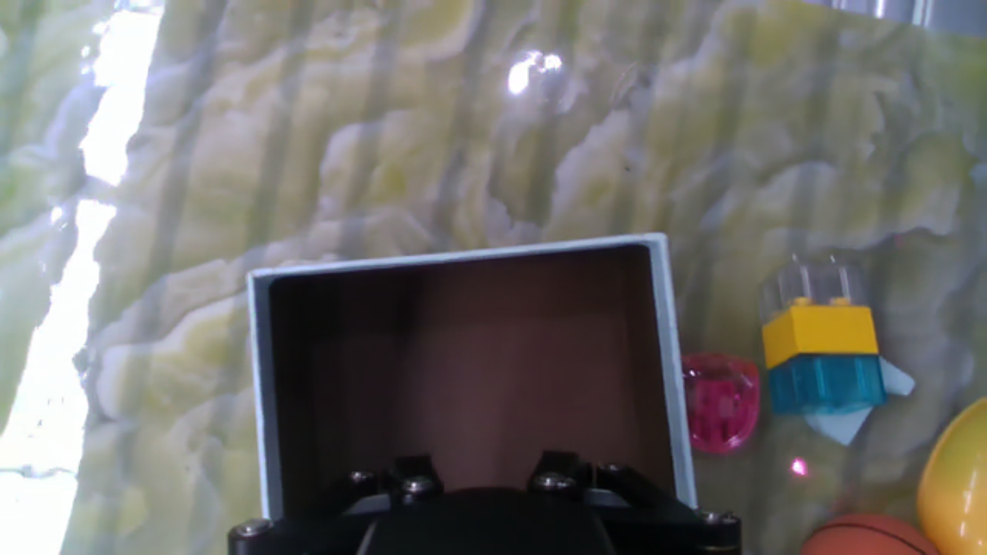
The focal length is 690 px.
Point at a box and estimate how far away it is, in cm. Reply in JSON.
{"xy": [478, 356], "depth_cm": 30.8}
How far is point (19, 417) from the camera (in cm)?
30.3
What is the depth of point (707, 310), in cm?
31.4
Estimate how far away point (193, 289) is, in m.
0.308
